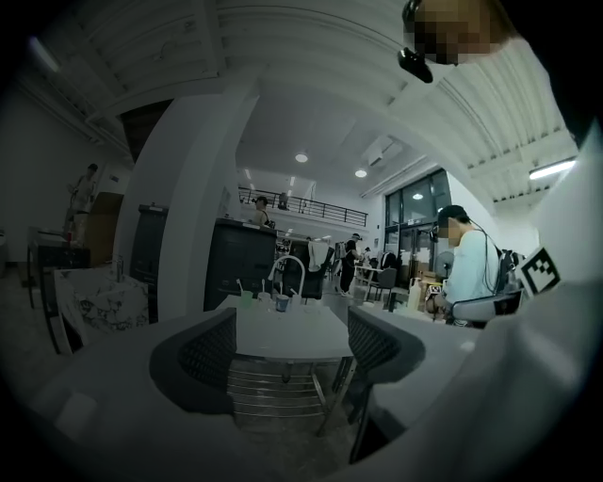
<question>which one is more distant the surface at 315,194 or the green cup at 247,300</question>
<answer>surface at 315,194</answer>
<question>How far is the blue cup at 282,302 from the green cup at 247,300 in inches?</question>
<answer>8.2</answer>
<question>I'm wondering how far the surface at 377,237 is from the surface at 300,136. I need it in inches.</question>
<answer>215.2</answer>
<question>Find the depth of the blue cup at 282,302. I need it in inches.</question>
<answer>32.2</answer>
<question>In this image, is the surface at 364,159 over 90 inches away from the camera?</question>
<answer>Yes</answer>
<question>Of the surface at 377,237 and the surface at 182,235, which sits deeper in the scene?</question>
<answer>surface at 377,237</answer>
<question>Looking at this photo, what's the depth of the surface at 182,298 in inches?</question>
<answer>25.0</answer>
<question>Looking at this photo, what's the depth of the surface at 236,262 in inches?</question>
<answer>40.3</answer>
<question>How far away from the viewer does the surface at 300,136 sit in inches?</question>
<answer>177.0</answer>
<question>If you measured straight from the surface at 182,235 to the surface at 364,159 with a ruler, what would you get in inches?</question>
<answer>252.1</answer>
